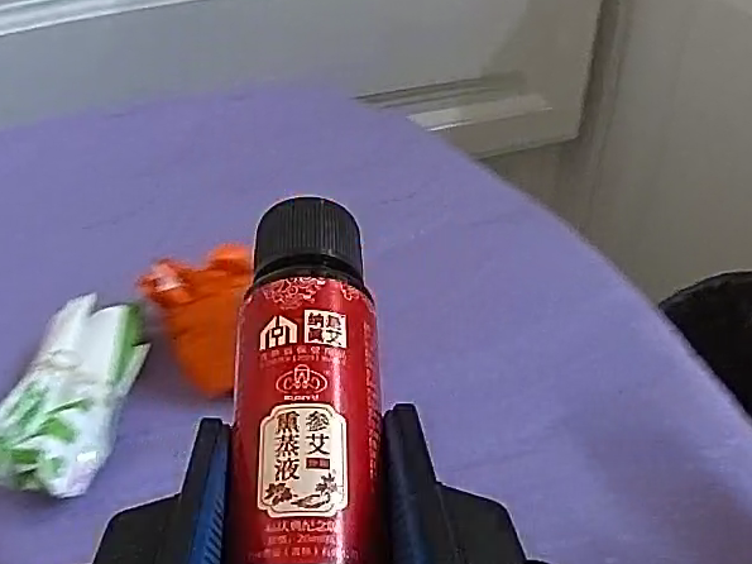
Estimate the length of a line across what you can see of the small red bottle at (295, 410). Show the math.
Actual size ≈ 2.1 cm
Edge pixels: (235, 410), (378, 410)
Apparent size = 378 − 235 = 143 px
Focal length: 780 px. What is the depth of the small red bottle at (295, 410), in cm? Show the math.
Distance = focal length × actual size ÷ apparent size = 780 × 2.1 ÷ 143 = 11.5 cm
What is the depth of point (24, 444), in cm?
20.7
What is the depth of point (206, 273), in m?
0.264
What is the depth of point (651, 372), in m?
0.259
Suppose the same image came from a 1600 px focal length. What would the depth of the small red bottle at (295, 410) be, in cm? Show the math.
Distance = focal length × actual size ÷ apparent size = 1600 × 2.1 ÷ 143 = 23.5 cm
